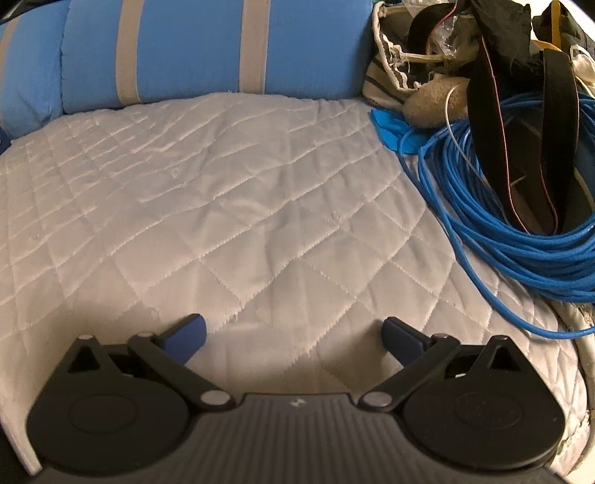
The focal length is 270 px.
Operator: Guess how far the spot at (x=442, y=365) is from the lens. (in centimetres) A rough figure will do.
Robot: approx. 7 centimeters
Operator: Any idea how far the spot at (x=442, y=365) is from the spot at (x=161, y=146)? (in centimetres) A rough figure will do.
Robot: approx. 35 centimeters
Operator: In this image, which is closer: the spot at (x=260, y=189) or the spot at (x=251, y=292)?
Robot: the spot at (x=251, y=292)
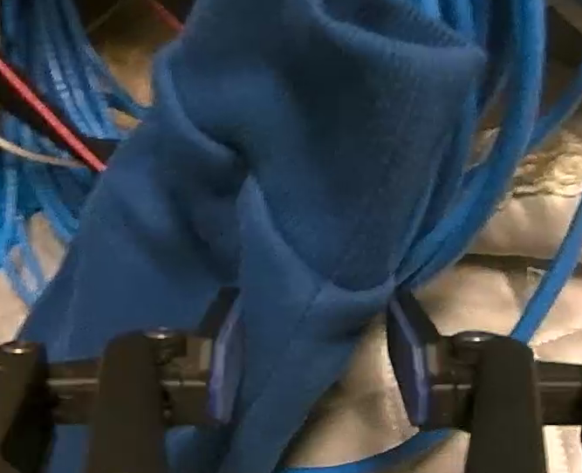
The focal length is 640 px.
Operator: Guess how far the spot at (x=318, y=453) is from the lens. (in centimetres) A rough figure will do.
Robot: approx. 23 centimeters
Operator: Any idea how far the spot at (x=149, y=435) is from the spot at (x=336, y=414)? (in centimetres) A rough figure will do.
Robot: approx. 17 centimeters
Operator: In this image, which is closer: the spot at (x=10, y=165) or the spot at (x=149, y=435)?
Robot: the spot at (x=149, y=435)
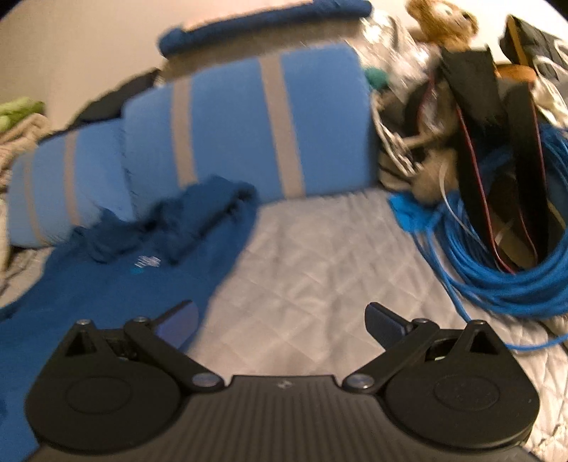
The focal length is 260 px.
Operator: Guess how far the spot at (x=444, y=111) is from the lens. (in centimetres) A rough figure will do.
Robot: approx. 37 centimeters
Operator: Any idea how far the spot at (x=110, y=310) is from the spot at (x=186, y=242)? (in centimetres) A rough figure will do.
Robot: approx. 17 centimeters
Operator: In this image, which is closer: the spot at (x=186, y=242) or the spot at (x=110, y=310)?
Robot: the spot at (x=110, y=310)
